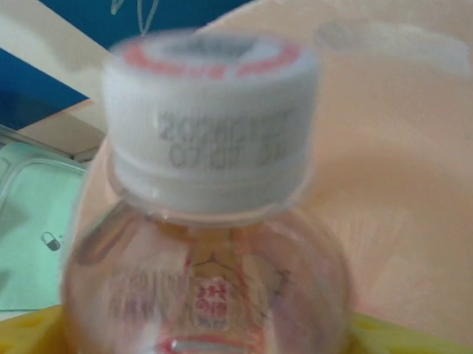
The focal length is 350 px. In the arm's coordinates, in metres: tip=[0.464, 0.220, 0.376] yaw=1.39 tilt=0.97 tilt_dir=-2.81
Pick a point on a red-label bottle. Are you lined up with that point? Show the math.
Red-label bottle: at (204, 279)
Where the gripper would land if it went straight down: (198, 322)
Offset right in the picture ≈ 0.013 m
Offset up in the picture ≈ 0.008 m
Picture right, in the arm's axes = (cos(yaw), sin(yaw)) = (cos(1.39), sin(1.39)) = (0.180, 0.984)
Picture up, in the arm's axes = (-sin(yaw), cos(yaw)) = (-0.984, 0.180)
Move = offset right × picture right + offset up × picture up = 0.013 × (0.180, 0.984) + 0.008 × (-0.984, 0.180) = (-0.006, 0.014) m
Target = tip + move = (0.464, 0.220) + (-0.006, 0.014) = (0.458, 0.234) m
Length of the move = √((-0.006)² + 0.014²) = 0.015 m
Lined up (within 0.02 m)? 0.015 < 0.02, so yes
